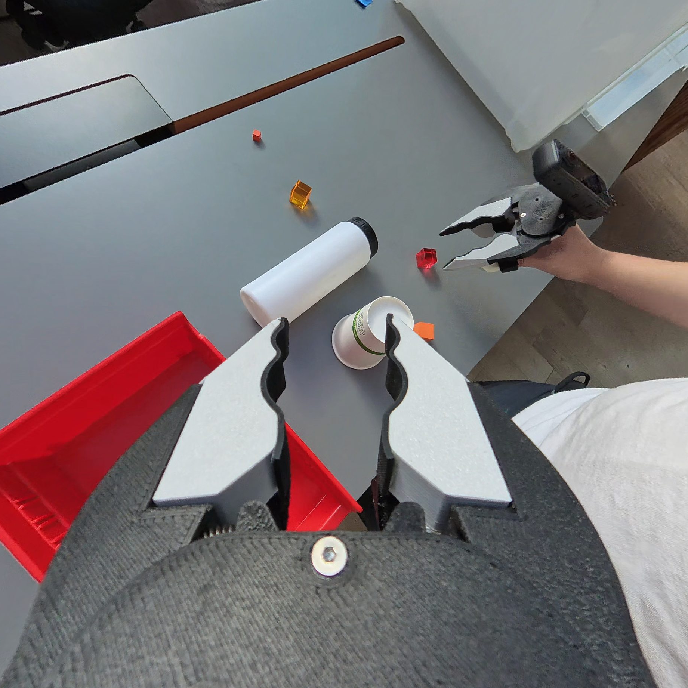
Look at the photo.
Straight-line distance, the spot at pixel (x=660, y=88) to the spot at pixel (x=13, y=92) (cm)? ~167.1 cm
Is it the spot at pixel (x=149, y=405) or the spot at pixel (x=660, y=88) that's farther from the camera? the spot at pixel (x=660, y=88)
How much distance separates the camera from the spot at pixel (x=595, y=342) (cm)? ~171.1 cm
